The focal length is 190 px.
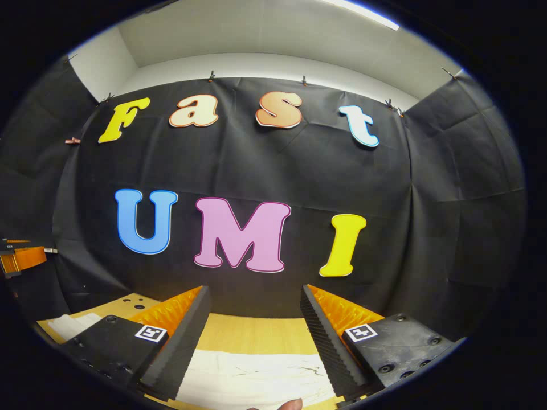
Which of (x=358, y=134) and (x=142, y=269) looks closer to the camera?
(x=142, y=269)

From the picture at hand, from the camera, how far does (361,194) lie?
0.78m

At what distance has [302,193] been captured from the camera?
0.74 meters

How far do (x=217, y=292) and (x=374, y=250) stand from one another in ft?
2.53

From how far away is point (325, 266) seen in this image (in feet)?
2.45

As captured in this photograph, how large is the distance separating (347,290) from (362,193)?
0.53 meters

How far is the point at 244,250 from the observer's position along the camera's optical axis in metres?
0.70

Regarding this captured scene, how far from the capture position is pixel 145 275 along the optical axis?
2.148 feet

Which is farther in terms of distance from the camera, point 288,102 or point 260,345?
point 288,102

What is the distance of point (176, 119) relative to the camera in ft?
2.21

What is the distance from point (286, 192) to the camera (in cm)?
72.9

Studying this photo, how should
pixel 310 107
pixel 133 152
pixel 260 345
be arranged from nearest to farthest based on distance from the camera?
pixel 260 345 < pixel 133 152 < pixel 310 107

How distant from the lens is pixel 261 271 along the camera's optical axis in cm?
71.5

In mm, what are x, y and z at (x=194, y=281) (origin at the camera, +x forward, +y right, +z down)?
(689, -343, 384)

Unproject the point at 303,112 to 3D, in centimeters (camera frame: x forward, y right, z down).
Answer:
(77.2, 15.8, -50.7)

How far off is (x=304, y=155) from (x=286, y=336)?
0.90 meters

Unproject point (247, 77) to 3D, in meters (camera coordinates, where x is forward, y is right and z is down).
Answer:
(0.749, -0.116, -0.783)

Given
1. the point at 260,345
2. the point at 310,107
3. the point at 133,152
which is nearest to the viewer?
the point at 260,345

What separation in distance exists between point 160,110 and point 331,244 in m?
1.09

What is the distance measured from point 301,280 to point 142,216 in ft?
2.56

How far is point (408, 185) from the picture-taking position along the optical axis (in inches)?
32.83

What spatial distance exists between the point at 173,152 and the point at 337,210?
2.494 feet
